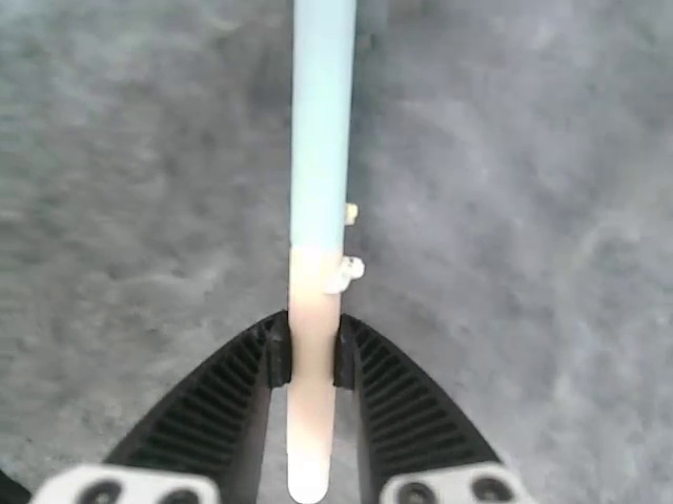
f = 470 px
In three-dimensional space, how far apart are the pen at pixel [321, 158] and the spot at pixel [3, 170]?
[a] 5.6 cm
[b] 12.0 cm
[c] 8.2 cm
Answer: c
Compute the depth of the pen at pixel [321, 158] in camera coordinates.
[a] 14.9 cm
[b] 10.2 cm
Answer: b
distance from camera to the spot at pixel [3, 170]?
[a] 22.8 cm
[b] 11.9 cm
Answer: b
